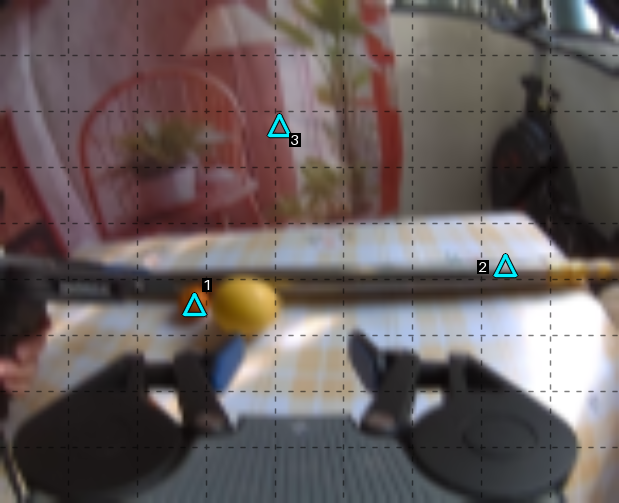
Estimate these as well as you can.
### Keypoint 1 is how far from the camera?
28.3 cm

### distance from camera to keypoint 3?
65.5 cm

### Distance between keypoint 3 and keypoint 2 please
60.4 cm

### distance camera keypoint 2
24.0 cm

